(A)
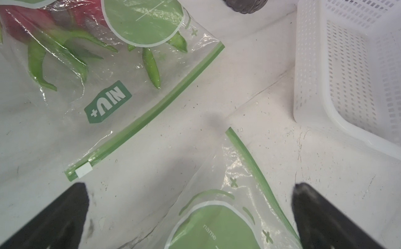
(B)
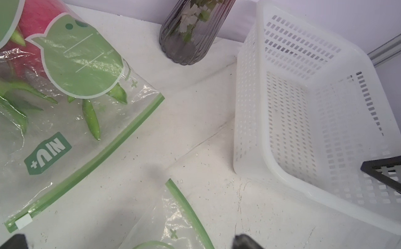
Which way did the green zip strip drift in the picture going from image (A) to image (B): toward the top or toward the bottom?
toward the bottom
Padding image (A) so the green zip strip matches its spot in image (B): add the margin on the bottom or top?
top
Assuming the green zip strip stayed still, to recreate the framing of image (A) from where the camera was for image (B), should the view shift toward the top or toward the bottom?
toward the bottom
